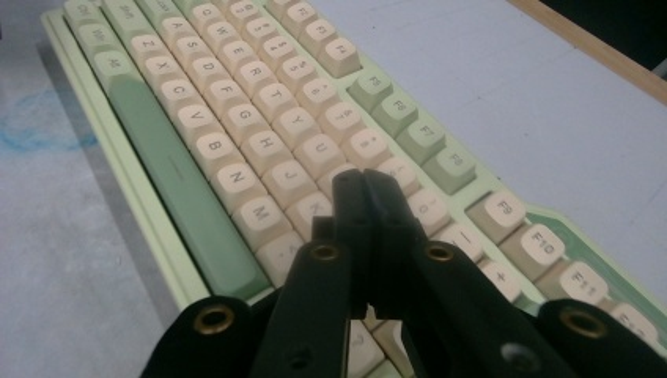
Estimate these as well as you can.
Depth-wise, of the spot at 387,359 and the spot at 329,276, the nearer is the spot at 329,276.
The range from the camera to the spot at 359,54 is 7.6 in.
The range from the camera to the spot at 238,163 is 5.6 in.
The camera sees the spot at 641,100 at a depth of 11.0 in.
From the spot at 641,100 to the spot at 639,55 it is 52.2 in.
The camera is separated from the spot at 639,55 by 48.0 in.
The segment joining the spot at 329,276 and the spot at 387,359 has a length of 2.4 in.
